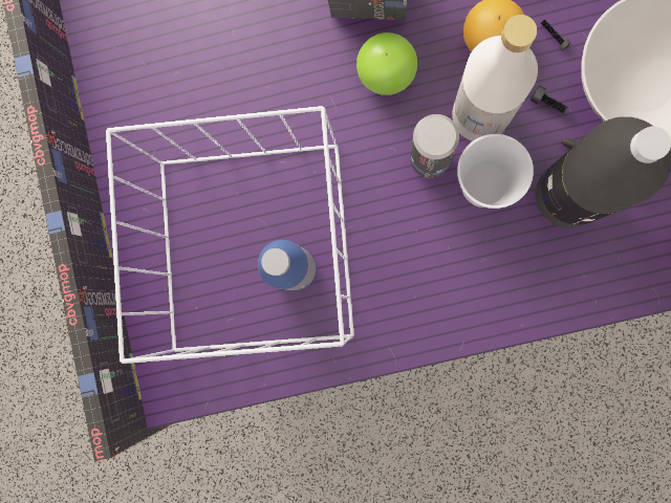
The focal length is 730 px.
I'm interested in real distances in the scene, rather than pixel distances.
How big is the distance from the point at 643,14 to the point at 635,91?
0.096 meters

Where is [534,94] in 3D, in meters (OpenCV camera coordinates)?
(0.257, -0.203, 0.952)

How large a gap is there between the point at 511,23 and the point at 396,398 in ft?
4.329

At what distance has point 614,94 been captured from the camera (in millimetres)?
960

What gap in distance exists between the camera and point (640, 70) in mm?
960

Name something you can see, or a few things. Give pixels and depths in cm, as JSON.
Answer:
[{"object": "bottle", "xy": [496, 80], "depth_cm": 75.7}, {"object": "bolt", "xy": [547, 100], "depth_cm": 95.5}, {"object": "cup", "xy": [495, 171], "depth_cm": 96.5}]

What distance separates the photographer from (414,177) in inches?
38.46

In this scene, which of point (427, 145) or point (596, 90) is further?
point (596, 90)

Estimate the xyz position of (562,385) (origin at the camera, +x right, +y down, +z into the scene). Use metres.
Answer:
(0.566, 0.333, 1.832)

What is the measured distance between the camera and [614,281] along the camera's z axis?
948 millimetres

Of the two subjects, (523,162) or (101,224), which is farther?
(101,224)

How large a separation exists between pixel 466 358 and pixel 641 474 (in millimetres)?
505

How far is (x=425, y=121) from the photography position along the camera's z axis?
33.31 inches

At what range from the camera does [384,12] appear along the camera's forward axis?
3.181 ft

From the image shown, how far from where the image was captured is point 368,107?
0.988 metres

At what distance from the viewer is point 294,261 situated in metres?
0.836

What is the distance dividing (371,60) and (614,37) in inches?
12.55
